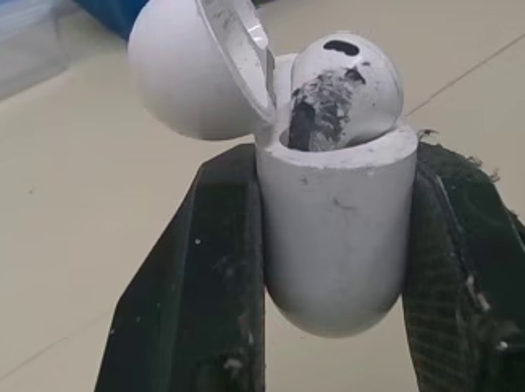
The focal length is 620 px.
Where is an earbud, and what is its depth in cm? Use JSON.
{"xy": [348, 94], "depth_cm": 7.5}
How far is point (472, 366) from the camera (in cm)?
6.1
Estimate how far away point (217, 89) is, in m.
0.073
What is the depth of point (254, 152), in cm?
8.1
